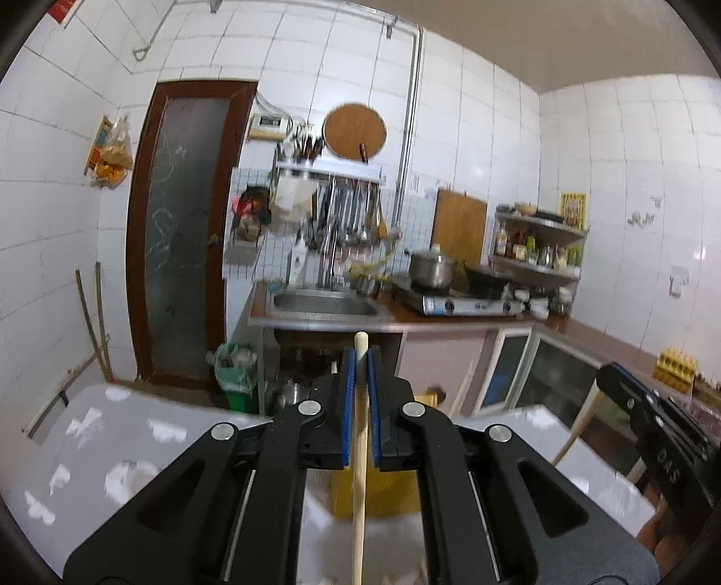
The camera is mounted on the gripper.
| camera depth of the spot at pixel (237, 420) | 41 centimeters |
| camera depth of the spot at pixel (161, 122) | 105 centimeters |
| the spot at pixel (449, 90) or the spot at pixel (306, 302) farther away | the spot at pixel (449, 90) |
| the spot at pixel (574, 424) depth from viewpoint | 102 centimeters |
